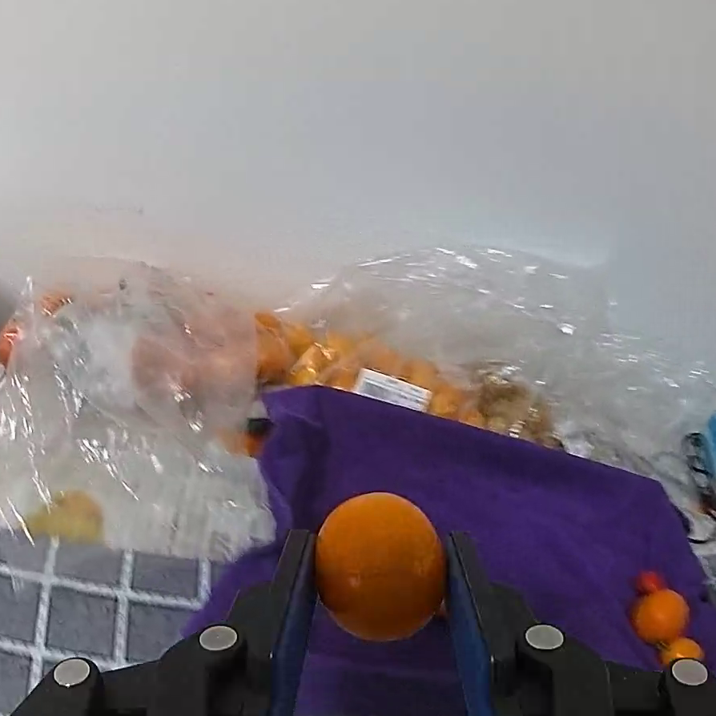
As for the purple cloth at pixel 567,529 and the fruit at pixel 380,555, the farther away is the purple cloth.
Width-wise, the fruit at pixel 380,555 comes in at 0.029 m.
